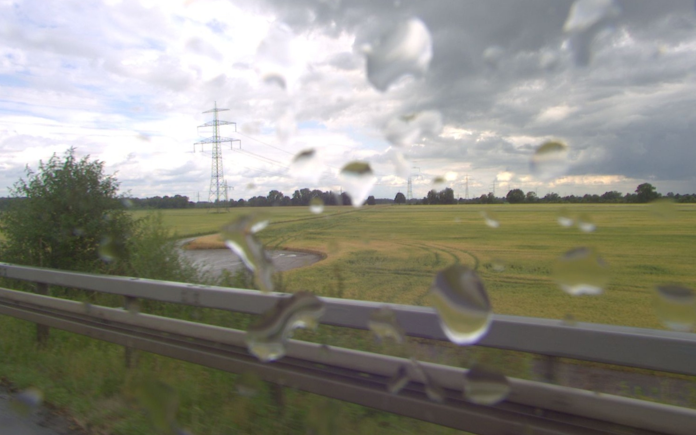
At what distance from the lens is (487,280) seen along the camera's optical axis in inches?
1231

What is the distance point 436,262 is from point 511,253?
1158 cm

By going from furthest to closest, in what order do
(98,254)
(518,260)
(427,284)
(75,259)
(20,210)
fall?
(518,260)
(427,284)
(98,254)
(75,259)
(20,210)

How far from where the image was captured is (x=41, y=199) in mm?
8827

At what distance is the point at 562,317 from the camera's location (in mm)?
20833

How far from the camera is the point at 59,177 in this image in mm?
9724

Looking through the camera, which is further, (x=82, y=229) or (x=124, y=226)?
(x=124, y=226)

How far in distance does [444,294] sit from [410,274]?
857 centimetres

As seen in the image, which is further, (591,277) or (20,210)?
(591,277)

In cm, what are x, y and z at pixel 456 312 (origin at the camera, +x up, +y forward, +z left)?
(-441, 2202, -524)

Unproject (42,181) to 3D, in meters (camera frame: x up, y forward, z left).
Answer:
(0.68, 9.44, 6.09)

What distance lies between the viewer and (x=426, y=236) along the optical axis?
7089 centimetres

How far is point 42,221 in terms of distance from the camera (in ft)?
30.8

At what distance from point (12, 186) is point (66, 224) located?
149cm

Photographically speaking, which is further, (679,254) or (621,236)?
(621,236)

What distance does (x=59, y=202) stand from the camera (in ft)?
31.6

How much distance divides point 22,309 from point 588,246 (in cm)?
5652

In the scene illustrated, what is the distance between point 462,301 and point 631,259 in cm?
2453

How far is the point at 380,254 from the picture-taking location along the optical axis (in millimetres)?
47582

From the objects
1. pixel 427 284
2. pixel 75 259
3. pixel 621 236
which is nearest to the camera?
pixel 75 259

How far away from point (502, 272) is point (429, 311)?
15128 millimetres

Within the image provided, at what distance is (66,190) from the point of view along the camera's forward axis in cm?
922

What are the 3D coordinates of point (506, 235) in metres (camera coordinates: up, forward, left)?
(-2.67, 69.98, -24.44)
